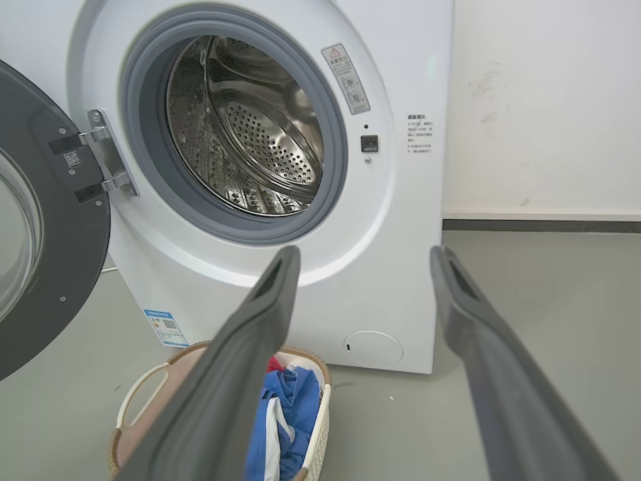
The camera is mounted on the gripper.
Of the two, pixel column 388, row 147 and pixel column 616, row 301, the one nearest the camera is pixel column 388, row 147.
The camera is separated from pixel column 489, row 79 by 822 millimetres.
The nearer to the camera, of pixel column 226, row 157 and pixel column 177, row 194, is pixel column 177, row 194.
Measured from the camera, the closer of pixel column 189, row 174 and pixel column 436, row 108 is pixel column 436, row 108.
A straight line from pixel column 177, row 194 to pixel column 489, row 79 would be 810 millimetres long.
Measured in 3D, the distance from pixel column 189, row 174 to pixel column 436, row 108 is 444 millimetres.
